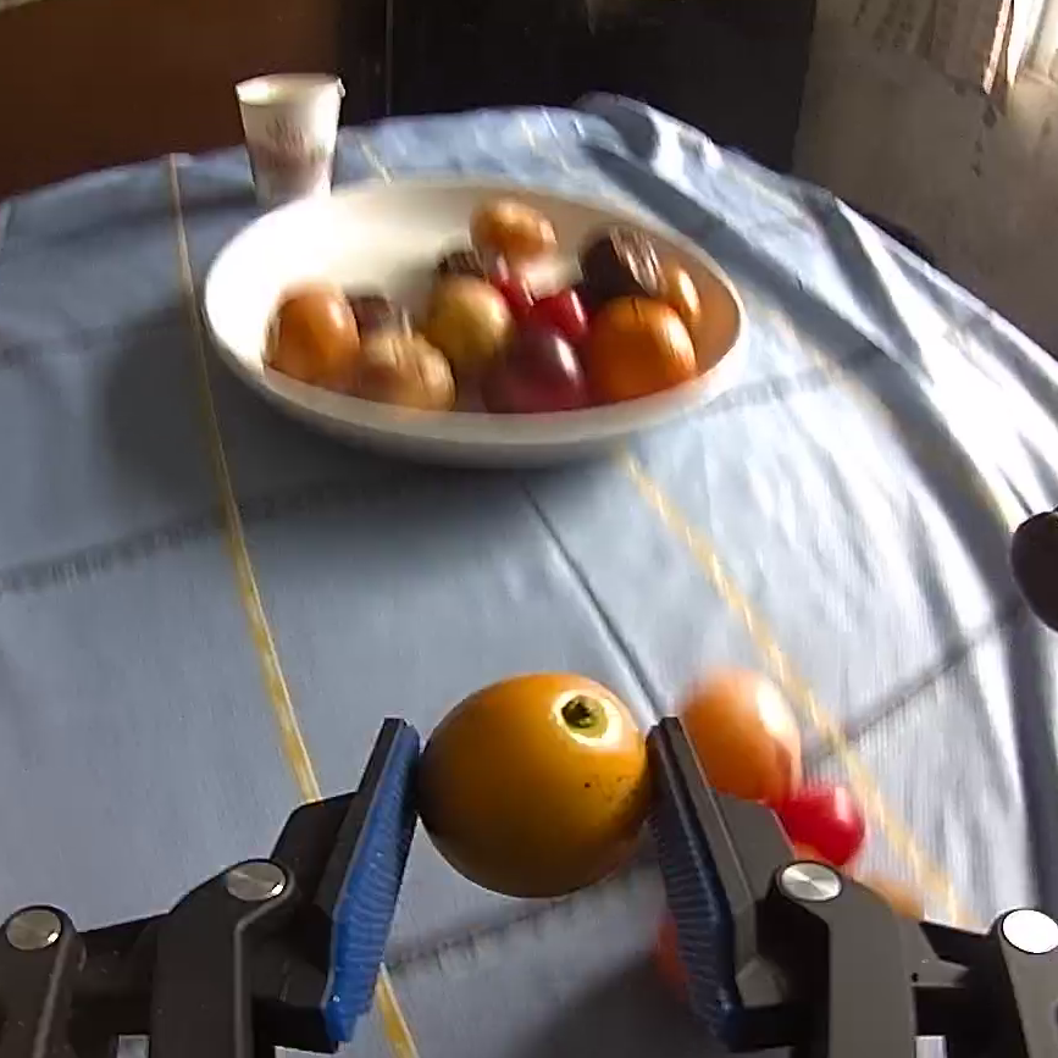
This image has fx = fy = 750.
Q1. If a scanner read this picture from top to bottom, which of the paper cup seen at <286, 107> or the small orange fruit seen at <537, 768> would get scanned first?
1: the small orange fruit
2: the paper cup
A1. 2

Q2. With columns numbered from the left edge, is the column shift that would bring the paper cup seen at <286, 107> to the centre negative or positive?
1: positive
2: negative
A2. 1

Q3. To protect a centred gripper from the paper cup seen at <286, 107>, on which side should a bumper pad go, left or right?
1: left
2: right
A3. 1

